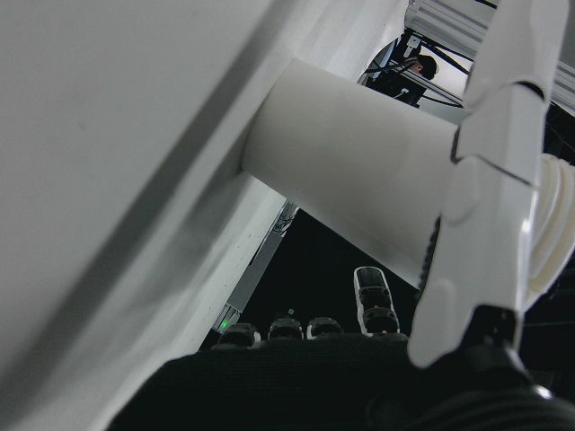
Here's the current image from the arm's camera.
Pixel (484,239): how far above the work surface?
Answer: 66 mm.
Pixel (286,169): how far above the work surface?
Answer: 20 mm.
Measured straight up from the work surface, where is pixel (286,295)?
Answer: 66 mm.
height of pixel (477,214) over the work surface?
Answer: 64 mm.
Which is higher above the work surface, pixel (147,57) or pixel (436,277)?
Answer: Pixel (436,277).
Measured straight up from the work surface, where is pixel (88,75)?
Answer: 0 mm.
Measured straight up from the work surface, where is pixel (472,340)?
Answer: 72 mm.
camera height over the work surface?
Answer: 37 mm.
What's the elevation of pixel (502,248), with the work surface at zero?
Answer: 69 mm.
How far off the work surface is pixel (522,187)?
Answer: 69 mm.
